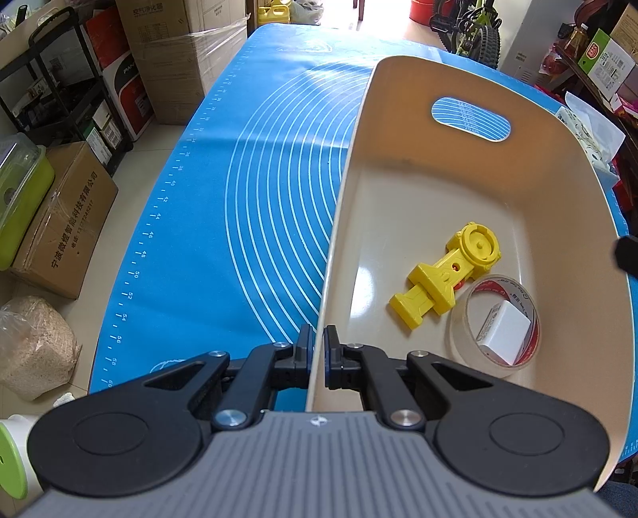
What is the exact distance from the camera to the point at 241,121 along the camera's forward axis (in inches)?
12.27

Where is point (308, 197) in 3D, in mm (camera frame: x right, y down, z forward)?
(-9, -58, 271)

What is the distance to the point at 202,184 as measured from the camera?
273mm

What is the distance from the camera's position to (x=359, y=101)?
1.104 feet

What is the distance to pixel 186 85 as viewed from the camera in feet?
2.54

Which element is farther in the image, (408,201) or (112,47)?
(112,47)

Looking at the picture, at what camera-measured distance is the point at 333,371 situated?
0.316ft

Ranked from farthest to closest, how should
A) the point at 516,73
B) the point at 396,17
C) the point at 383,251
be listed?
1. the point at 396,17
2. the point at 516,73
3. the point at 383,251

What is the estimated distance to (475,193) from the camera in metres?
0.28

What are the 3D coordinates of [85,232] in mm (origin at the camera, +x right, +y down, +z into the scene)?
(-670, -81, 661)

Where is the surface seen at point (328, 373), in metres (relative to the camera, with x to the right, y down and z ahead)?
(0.003, 0.039, 0.097)

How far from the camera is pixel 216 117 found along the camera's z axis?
0.32 meters

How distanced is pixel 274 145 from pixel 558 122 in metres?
0.29

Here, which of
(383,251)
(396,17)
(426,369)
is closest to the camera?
(426,369)

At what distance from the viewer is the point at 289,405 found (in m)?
0.20

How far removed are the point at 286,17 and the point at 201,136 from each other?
3.973 feet

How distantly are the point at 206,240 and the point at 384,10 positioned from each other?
229.5 cm

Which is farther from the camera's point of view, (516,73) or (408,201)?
(516,73)

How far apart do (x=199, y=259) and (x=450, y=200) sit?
244 mm

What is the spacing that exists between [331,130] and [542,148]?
0.746ft

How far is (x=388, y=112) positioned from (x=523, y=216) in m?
0.18

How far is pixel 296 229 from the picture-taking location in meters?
0.26

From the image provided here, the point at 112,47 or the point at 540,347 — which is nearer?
the point at 540,347
